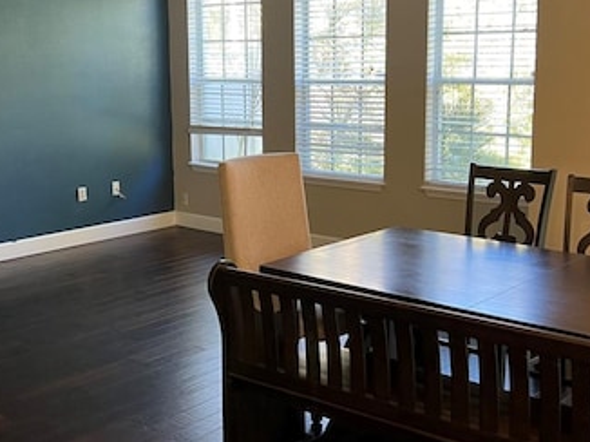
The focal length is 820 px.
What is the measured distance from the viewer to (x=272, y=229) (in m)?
3.53

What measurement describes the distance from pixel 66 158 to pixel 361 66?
2.42 meters

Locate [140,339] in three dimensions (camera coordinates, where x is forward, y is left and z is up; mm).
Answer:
(4378, 821, -626)

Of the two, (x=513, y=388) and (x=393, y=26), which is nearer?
(x=513, y=388)

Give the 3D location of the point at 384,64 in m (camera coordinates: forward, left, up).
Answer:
(5.78, -0.63, 1.11)

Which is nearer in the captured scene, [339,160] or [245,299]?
[245,299]

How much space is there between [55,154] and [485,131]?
326 centimetres

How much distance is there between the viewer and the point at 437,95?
558 centimetres

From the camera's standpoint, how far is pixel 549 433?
208 centimetres

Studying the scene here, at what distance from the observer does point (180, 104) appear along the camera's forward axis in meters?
7.16

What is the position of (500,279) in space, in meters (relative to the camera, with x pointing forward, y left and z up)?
(2.83, -0.70, -0.20)

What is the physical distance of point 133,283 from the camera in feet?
17.9

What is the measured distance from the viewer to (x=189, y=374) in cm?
391

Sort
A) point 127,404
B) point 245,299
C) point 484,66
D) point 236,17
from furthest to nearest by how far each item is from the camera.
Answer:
point 236,17, point 484,66, point 127,404, point 245,299

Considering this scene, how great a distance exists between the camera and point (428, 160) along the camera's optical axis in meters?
5.68

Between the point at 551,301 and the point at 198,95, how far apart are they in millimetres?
4952

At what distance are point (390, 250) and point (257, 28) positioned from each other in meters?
3.72

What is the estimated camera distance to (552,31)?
429cm

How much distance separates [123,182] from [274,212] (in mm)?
3634

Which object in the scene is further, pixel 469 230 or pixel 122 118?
pixel 122 118

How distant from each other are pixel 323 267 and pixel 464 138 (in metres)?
2.81

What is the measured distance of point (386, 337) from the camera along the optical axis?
7.57ft

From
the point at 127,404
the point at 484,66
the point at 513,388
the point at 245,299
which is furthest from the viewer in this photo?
the point at 484,66
